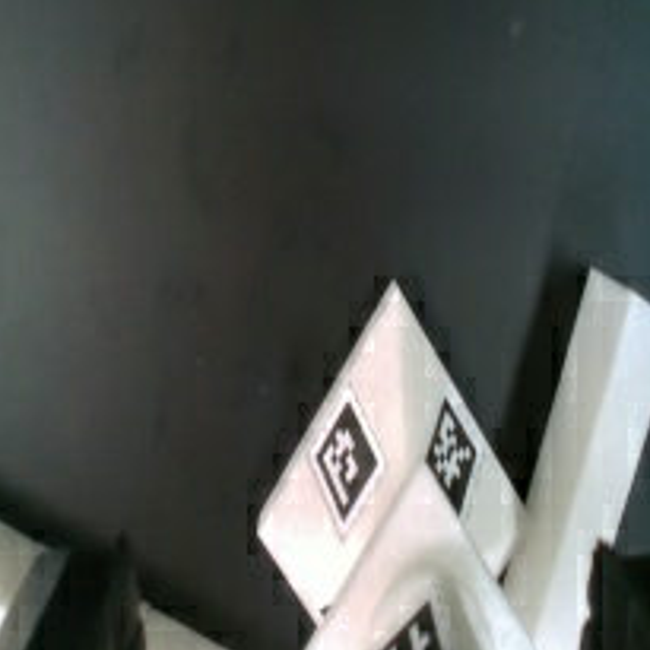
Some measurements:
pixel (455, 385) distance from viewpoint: 22 cm.
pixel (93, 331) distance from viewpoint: 21 cm.
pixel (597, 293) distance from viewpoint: 21 cm.
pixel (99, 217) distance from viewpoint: 21 cm.
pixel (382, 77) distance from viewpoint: 20 cm.
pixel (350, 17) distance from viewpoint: 20 cm.
